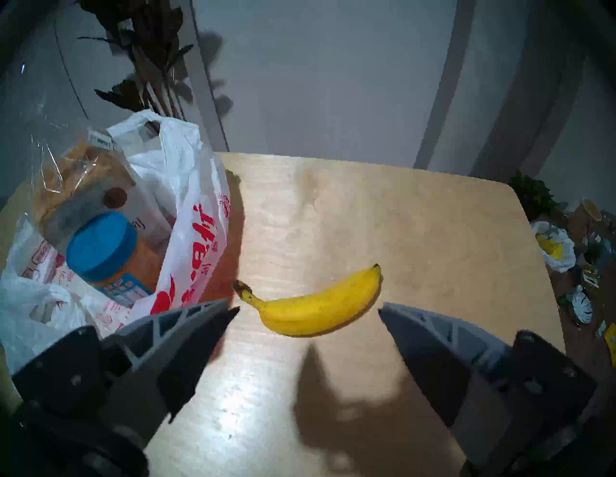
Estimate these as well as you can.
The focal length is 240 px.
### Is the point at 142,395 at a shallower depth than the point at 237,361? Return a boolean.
true

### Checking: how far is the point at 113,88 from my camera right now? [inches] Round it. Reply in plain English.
From the viewpoint of this photo, the point at 113,88 is 43in away.

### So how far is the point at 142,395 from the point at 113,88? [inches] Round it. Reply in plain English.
From the point at 142,395 to the point at 113,88 it is 68in.

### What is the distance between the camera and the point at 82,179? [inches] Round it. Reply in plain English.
Along the camera's viewing axis, the point at 82,179 is 8in out.

